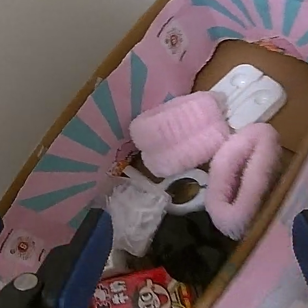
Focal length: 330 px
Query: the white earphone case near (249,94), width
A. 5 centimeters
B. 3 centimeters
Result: A
